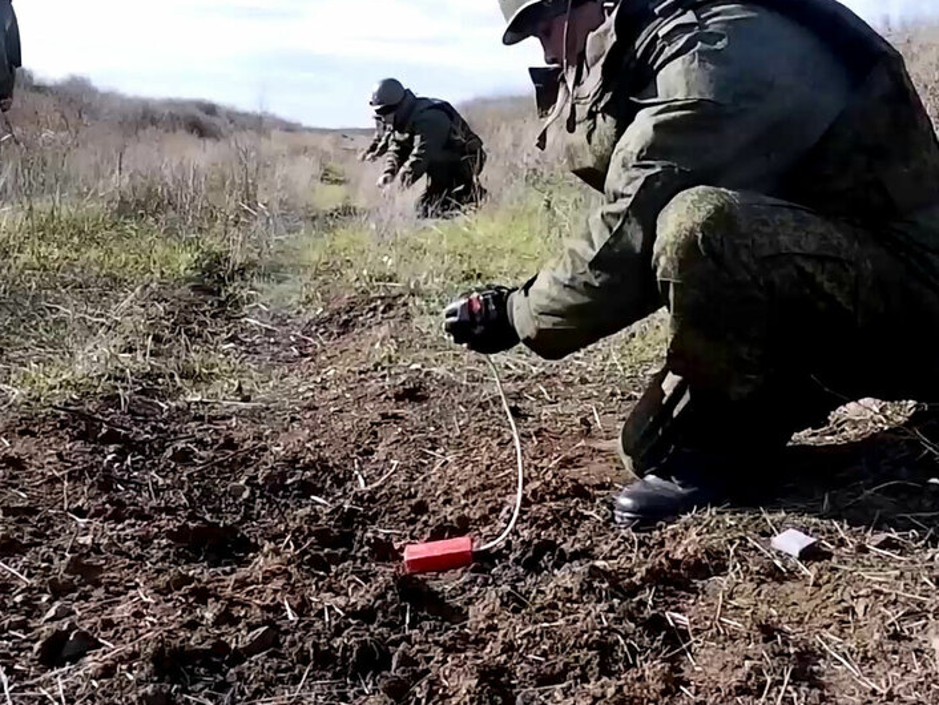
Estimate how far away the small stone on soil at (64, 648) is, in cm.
186.3
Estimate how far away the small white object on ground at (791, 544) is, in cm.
213.9
